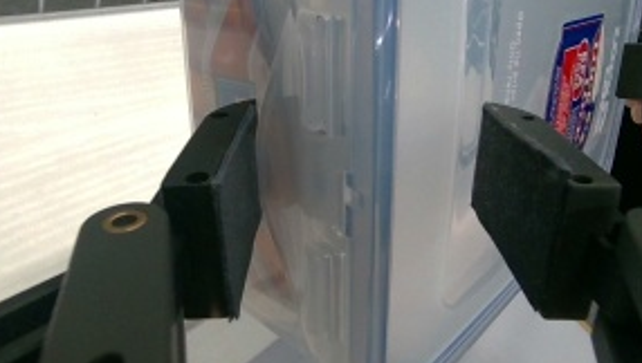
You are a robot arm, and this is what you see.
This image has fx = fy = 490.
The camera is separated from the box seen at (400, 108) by 10.6 cm.
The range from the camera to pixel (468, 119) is 13.9 cm.
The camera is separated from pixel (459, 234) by 15.5 cm.
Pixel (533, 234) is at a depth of 8.8 cm.
